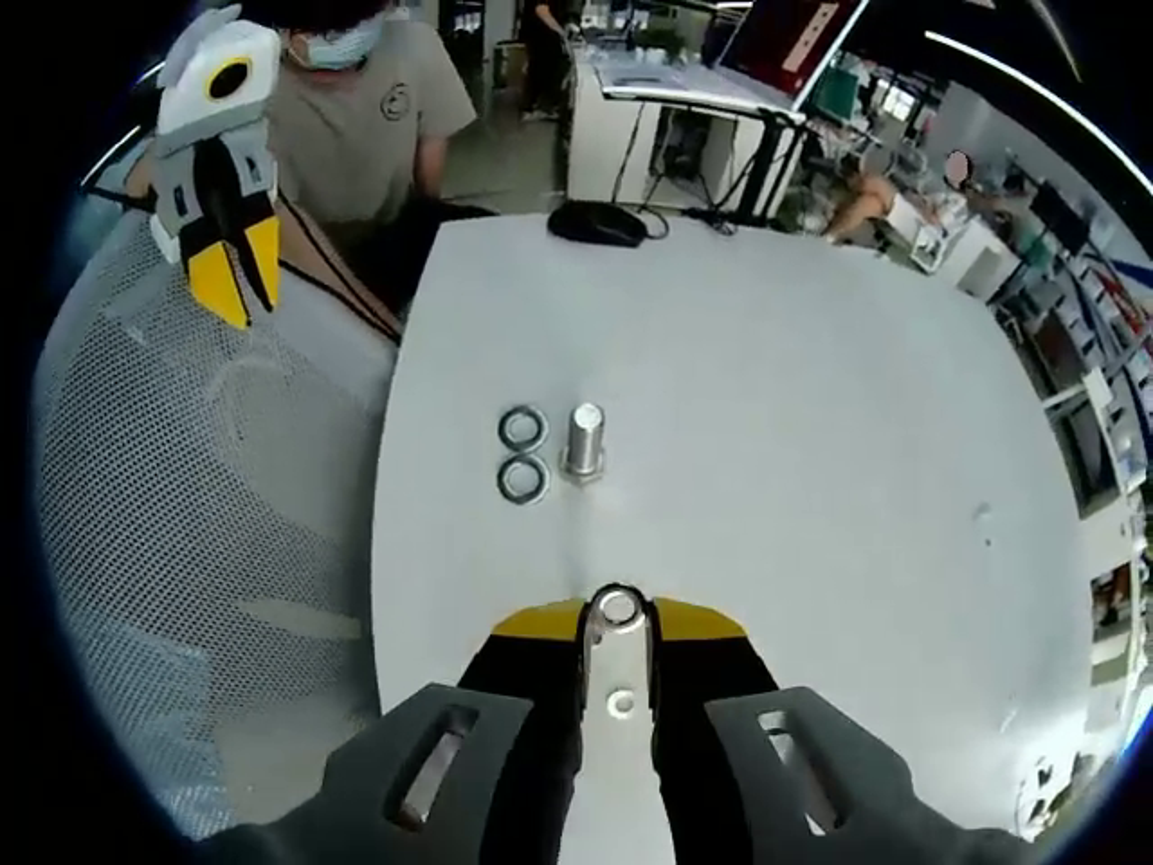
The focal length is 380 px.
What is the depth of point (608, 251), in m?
0.39
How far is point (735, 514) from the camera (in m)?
0.26
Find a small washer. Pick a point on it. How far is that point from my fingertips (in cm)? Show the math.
Where the fingertips would meet: pixel (633, 587), depth ~ 12.8 cm
Small washer: pixel (523, 427), depth ~ 27.4 cm
Ahead = object depth - fingertip depth = 27.4 - 12.8 = 14.6 cm
Right of the fingertips ~ -6.8 cm
Down from the fingertips ~ -5.8 cm
Distance = sqrt(ahead**2 + right**2 + down**2) = sqrt(14.6**2 + (-6.8)**2 + (-5.8)**2) = 17.1 cm
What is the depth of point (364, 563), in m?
0.24
